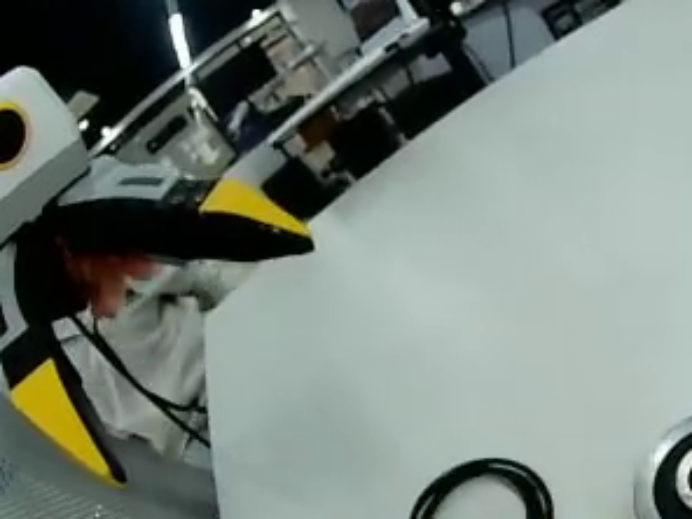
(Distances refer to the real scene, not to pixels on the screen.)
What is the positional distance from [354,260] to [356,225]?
76 mm

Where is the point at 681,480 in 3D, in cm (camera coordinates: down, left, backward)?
(5.2, -7.4, -8.5)

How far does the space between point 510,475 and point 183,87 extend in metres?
4.821

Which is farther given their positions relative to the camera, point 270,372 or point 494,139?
point 494,139

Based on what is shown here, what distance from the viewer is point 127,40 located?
145.54 inches

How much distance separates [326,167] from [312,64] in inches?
48.04

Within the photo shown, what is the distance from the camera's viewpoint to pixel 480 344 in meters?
0.206

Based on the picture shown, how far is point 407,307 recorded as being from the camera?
0.272m

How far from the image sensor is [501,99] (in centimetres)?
50.5

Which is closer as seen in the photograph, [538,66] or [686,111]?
[686,111]

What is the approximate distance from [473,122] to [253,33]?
4436mm

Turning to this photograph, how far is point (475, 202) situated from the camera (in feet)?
1.066

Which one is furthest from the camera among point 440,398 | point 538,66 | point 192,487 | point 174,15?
point 174,15

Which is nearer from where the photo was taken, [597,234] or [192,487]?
[597,234]

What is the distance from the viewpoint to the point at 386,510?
166mm

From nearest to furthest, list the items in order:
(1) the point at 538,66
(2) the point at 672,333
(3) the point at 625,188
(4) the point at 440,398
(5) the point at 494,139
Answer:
1. (2) the point at 672,333
2. (4) the point at 440,398
3. (3) the point at 625,188
4. (5) the point at 494,139
5. (1) the point at 538,66

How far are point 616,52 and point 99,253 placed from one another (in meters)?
0.489

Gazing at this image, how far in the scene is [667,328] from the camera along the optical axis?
14.3 centimetres

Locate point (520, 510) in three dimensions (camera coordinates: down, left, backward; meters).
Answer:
(0.077, -0.049, -0.130)

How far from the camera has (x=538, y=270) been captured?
0.723ft

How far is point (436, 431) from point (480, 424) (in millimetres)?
20

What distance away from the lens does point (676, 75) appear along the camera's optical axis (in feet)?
0.976

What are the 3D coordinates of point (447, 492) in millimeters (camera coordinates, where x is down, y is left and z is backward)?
(79, -31, -153)
